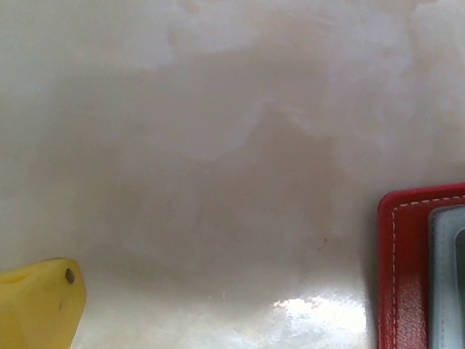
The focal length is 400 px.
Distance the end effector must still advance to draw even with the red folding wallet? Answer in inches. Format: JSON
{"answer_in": 0.5}

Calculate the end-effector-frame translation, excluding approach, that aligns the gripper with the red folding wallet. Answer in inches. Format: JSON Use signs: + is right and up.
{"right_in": 1.2, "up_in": 0.5}

